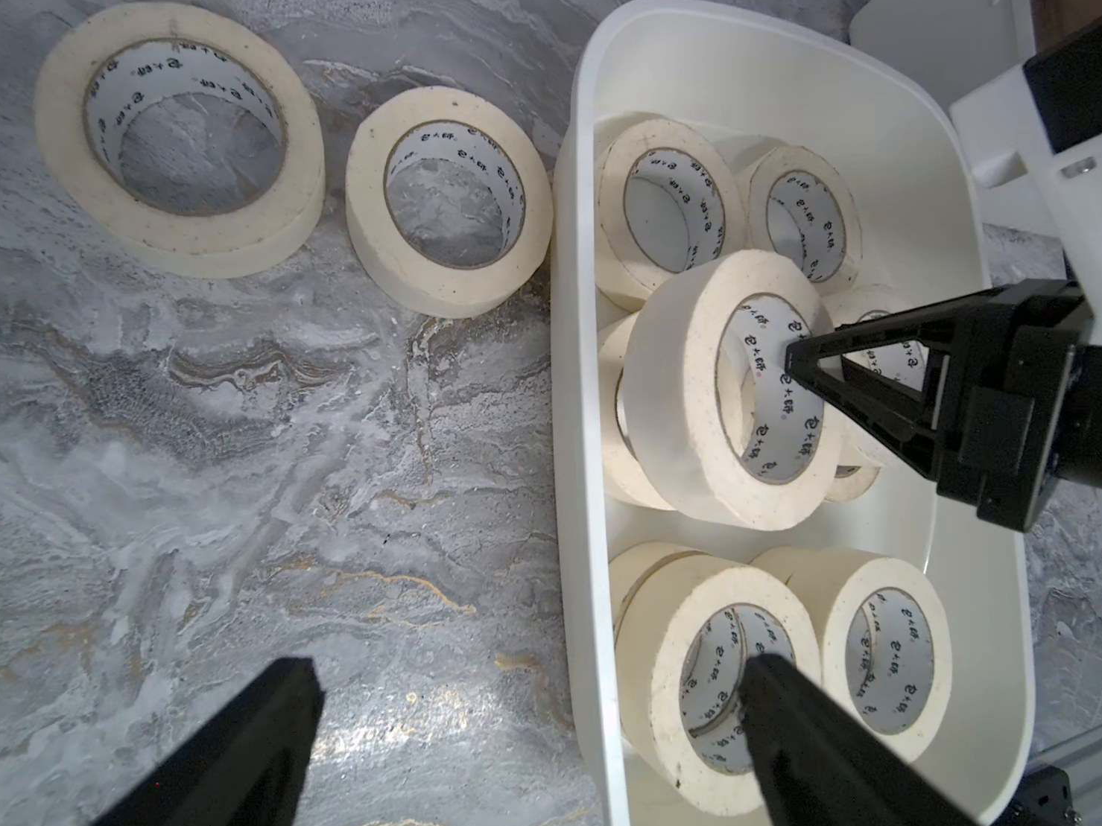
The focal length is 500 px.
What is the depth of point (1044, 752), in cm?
46.7
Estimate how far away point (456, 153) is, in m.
0.306
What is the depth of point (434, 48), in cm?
31.7
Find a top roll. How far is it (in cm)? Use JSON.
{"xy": [141, 54], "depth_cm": 23.2}
